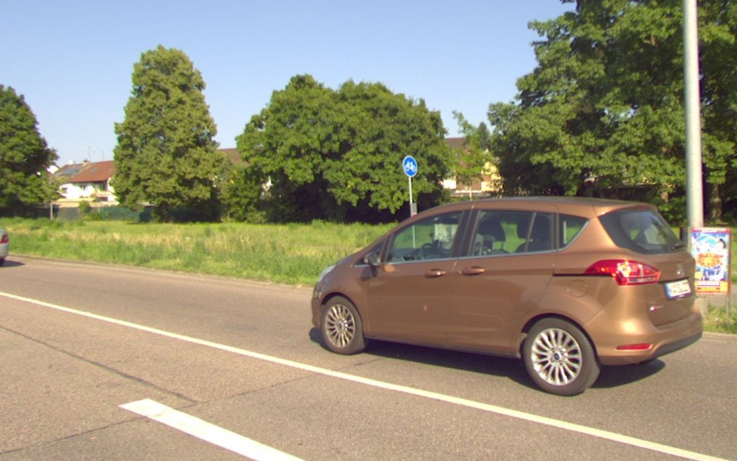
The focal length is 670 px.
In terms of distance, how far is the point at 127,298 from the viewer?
11524 millimetres

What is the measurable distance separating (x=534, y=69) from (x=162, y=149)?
3328cm

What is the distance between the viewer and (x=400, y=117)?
146ft

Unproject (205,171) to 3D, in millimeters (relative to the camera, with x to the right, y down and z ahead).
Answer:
(-13639, -4830, 56278)

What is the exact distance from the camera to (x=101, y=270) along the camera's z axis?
57.0 ft

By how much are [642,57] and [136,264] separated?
93.3ft

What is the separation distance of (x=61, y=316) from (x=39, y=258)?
508 inches

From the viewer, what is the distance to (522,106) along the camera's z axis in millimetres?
41398

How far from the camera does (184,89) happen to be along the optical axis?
59.1 metres

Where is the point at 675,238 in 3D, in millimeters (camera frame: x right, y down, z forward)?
(2178, 53, 4670)

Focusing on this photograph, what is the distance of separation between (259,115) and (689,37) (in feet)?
147

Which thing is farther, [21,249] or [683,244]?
[21,249]

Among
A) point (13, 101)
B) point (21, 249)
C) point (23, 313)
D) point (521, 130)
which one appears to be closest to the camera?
point (23, 313)

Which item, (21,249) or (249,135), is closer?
(21,249)

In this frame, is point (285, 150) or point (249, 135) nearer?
point (285, 150)

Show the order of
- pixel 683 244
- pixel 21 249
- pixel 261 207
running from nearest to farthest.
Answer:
pixel 683 244
pixel 21 249
pixel 261 207

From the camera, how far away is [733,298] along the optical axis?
437 centimetres

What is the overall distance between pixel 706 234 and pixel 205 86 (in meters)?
58.5

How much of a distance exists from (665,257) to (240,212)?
58733mm

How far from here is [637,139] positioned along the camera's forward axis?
108 ft

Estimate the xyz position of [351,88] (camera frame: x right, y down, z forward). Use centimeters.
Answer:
(-115, -959, 4614)

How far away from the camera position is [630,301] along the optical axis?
477 cm

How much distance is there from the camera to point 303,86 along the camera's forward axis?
50097 millimetres
